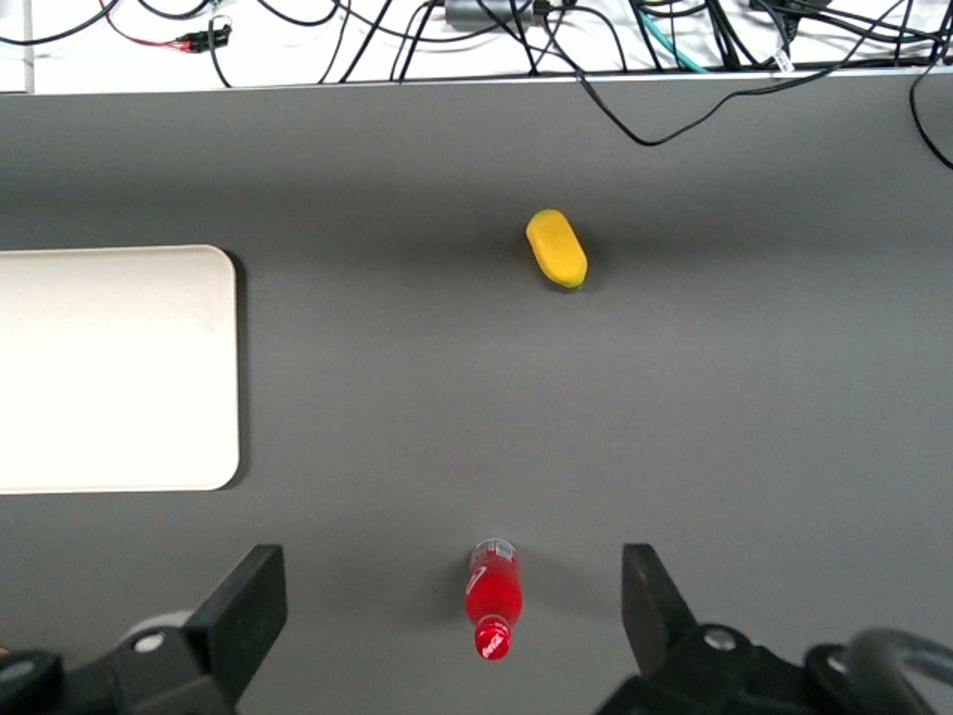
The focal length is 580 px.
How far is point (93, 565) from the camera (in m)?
0.627
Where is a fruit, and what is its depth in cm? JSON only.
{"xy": [556, 248], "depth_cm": 57.7}
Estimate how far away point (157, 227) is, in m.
0.631
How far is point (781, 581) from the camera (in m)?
0.616
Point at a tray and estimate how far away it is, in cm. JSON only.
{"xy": [104, 373], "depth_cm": 62.9}
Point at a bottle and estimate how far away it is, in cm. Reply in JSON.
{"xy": [495, 601], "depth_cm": 48.1}
